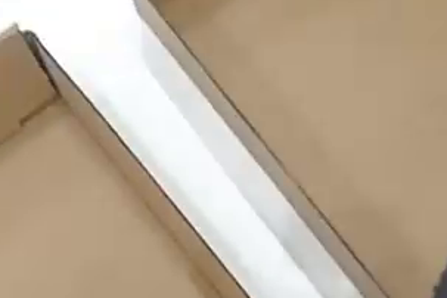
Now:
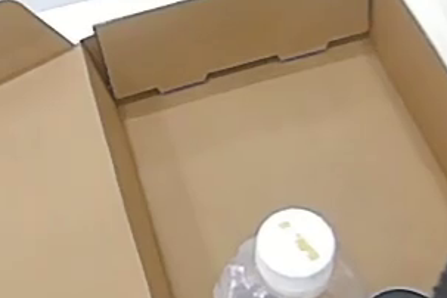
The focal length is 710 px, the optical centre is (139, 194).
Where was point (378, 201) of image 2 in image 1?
[113, 290]
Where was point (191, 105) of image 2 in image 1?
out of view
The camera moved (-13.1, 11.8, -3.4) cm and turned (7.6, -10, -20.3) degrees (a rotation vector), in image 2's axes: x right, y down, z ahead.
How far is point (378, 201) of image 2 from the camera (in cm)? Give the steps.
Same point in image 1: (113, 290)
Lens distortion: small
Corrected for the turn = (113, 290) rotated by (-7.6, 10, 20.3) degrees = (186, 394)
Parallax in y = 394 − 201 = 193 px
Pixels from centre = 394 − 194 = 200 px
Depth = (focal length × move down − pixels from centre × move ahead) / parallax = (710 × 11.8 − 200 × (-3.4)) / 193 = (8378 − (-680)) / 193 = 9058 / 193 = 46.9 cm
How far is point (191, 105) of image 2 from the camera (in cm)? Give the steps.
Same point in image 1: out of view, so can't triangulate
Depth ≈ 53.4 cm
